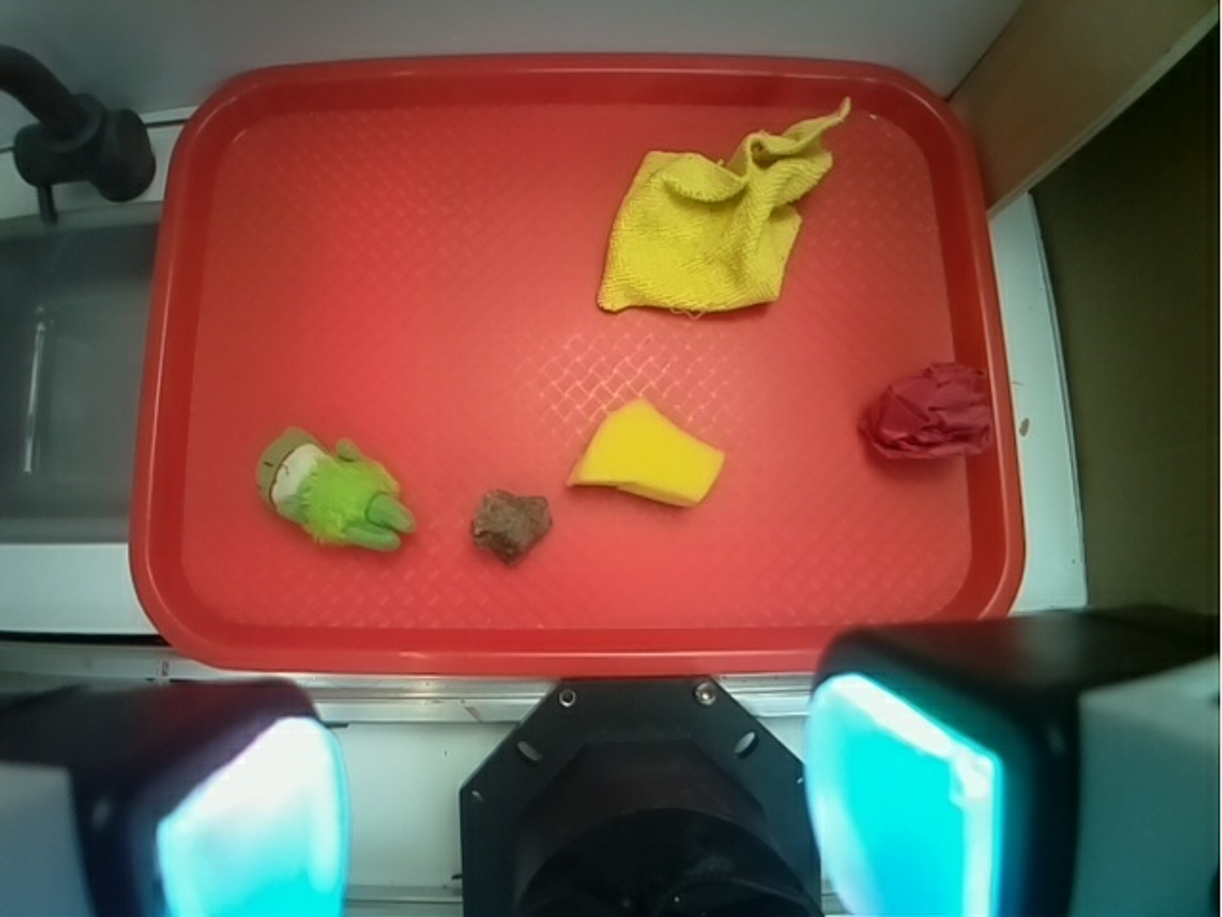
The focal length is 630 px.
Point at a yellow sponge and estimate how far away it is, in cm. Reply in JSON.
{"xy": [652, 461], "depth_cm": 26.6}
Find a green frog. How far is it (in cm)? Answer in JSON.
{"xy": [333, 493], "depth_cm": 25.8}
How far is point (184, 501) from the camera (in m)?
0.291
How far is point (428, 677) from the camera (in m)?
0.280
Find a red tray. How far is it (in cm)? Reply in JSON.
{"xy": [573, 117], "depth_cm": 31.4}
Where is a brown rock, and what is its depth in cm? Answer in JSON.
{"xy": [508, 522], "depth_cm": 25.9}
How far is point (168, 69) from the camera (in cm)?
30.2
